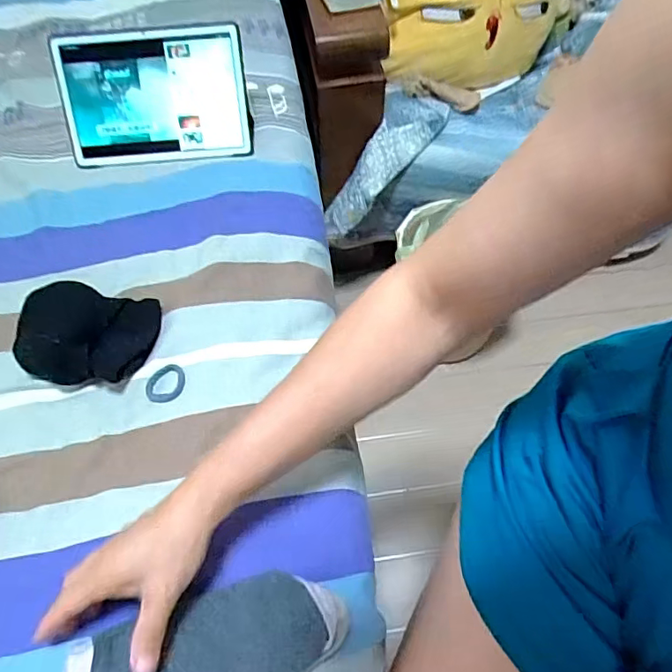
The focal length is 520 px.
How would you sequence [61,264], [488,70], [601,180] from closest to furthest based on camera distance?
[601,180], [61,264], [488,70]

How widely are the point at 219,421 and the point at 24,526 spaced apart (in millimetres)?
186

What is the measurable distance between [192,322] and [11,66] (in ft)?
2.066

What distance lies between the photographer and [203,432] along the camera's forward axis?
0.483 m

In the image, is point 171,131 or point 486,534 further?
point 171,131

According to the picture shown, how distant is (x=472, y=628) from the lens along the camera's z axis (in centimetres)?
42.6

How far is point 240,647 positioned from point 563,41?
1.364 m

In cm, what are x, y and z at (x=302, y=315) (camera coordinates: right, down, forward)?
(-3.7, -2.3, 58.3)

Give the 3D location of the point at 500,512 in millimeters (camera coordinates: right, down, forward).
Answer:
(136, 147, 432)

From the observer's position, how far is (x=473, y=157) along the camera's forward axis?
3.299 ft

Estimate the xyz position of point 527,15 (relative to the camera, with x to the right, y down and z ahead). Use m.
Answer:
(0.395, -0.661, 1.074)

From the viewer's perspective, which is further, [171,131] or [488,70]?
[488,70]

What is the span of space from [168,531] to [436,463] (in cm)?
74.5

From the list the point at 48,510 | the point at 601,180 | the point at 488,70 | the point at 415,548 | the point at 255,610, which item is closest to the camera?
the point at 601,180

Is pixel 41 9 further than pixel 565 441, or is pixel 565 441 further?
pixel 41 9

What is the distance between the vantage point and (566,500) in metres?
0.401

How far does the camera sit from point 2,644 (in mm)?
406

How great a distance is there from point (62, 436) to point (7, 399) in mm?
80

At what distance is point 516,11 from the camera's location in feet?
3.457

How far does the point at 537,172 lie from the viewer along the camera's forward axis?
0.254 metres

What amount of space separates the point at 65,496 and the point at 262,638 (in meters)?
0.219

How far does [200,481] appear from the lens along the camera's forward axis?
0.353 m

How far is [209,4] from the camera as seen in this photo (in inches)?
38.03
